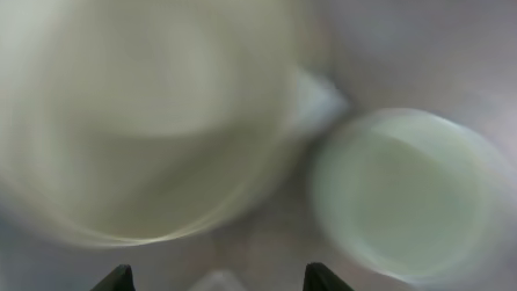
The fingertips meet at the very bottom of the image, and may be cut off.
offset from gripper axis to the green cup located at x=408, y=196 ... right: 5.5 inches, down: 3.2 inches
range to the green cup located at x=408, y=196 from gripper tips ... 9.1 inches
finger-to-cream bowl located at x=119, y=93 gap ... 7.8 inches
